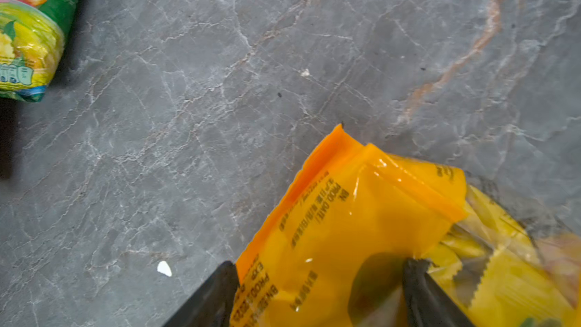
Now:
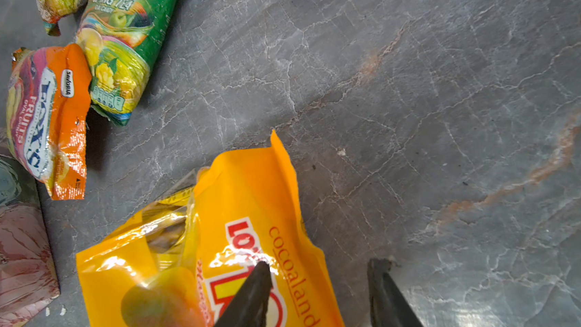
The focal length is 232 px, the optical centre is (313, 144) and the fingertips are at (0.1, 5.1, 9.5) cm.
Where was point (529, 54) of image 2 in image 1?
out of view
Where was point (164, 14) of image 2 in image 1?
out of view
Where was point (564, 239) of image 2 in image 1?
[509, 92]
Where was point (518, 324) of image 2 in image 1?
[491, 176]
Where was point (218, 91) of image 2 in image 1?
[157, 46]
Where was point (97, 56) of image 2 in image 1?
out of view
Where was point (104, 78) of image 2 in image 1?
out of view
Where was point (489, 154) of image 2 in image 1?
[438, 37]
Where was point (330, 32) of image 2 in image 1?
out of view
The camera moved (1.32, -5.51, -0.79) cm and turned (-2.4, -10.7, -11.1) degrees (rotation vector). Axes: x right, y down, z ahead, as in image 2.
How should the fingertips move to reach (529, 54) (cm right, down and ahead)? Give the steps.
Same point in image 1: out of view, so can't triangulate
Depth ≈ 13.1 cm
Right of the camera ≈ 12.3 cm
Down from the camera ≈ -4.8 cm
From the fingertips = (right, down, depth) - fingertips = (12.3, -4.8, 13.1) - (0.1, 5.1, 9.5) = (12.2, -9.9, 3.6) cm
Is that point where the fingertips would close? no
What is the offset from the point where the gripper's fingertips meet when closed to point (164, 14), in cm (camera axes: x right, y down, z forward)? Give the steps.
Same point in image 1: out of view, so can't triangulate
Depth ≈ 20.8 cm
Right of the camera ≈ -13.4 cm
Down from the camera ≈ -10.9 cm
From the fingertips = (right, down, depth) - fingertips = (-13.4, -10.9, 20.8) - (0.1, 5.1, 9.5) = (-13.5, -16.0, 11.3) cm
Is that point where the fingertips would close? no
